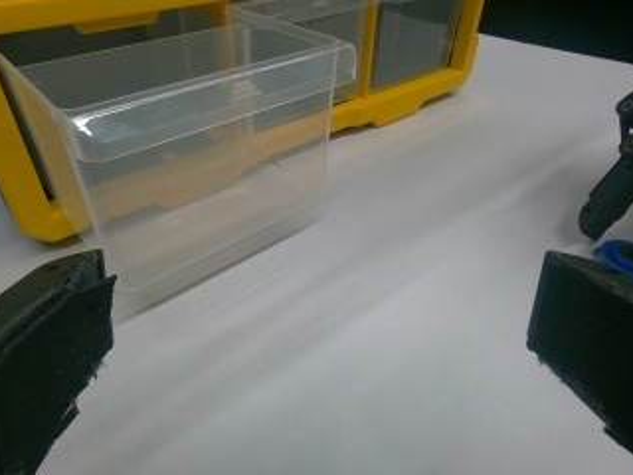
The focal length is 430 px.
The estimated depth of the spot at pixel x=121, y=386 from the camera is 16.7 cm.
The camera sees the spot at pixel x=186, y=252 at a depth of 19.0 cm.
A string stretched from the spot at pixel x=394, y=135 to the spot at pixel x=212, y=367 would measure 24.5 cm.
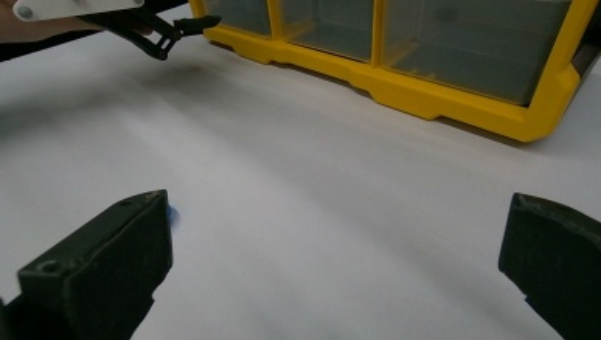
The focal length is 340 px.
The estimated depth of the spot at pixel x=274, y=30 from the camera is 34.3 cm.
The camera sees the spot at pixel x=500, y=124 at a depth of 22.5 cm.
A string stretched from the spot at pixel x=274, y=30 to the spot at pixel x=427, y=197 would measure 23.5 cm.
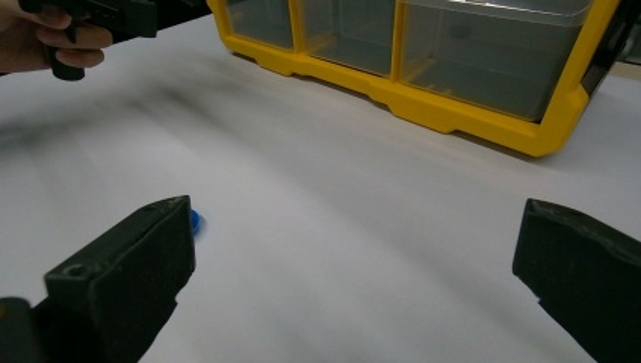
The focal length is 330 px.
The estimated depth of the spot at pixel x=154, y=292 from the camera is 7.0 cm.
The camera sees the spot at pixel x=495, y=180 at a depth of 22.2 cm.
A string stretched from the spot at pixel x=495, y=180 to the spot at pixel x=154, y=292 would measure 21.7 cm.
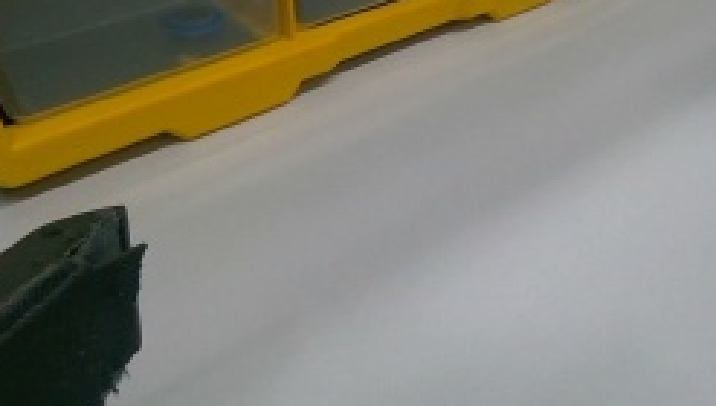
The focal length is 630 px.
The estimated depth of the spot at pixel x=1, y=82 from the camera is 21.9 cm.
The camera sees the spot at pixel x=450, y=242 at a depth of 21.8 cm.
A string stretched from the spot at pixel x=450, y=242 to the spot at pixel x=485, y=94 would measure 10.3 cm.
